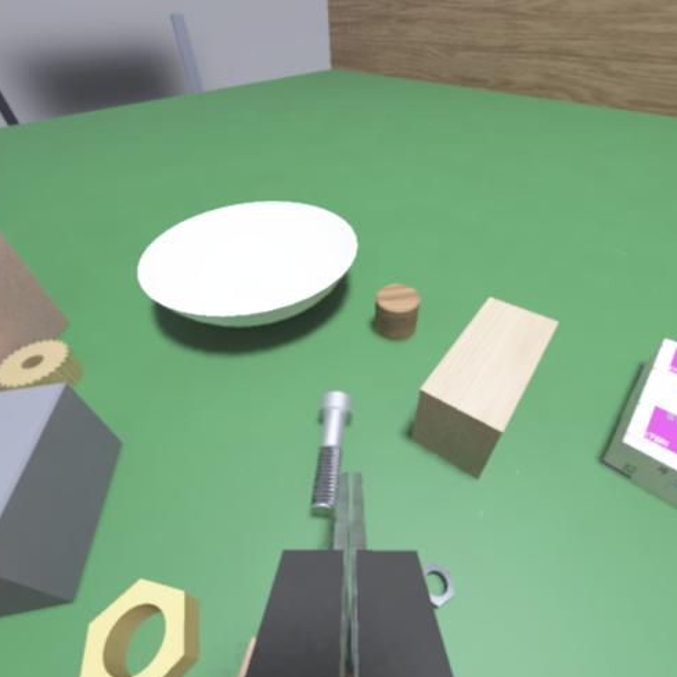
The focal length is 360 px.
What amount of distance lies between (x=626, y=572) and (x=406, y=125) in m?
0.682

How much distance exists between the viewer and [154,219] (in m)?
0.401

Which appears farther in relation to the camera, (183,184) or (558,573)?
(183,184)

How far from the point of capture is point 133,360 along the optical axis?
24.6 centimetres

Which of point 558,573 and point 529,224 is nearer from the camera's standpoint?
point 558,573

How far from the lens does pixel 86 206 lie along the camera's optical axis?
1.422 feet

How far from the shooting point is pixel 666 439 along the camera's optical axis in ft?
0.519

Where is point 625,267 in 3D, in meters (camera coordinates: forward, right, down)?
(0.295, 0.244, -0.060)

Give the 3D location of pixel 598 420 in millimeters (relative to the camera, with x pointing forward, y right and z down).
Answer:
(193, 145, 45)

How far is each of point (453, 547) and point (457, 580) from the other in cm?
1.2

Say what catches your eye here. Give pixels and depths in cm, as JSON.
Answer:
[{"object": "cylinder", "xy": [396, 312], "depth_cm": 22.7}, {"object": "gear", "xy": [47, 373], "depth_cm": 21.6}, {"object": "bolt", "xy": [330, 450], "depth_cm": 17.4}, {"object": "nut", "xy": [446, 580], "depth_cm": 13.9}, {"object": "bowl", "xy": [248, 263], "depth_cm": 31.9}, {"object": "block", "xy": [479, 385], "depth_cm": 16.0}]

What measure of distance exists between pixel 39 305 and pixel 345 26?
3.821 ft

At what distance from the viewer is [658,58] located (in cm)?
59.1

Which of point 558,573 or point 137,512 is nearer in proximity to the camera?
point 558,573

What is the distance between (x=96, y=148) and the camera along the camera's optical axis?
60.0cm

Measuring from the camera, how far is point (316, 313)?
27.2cm

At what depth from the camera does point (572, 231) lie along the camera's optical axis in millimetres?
341

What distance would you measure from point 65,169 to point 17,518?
579 mm
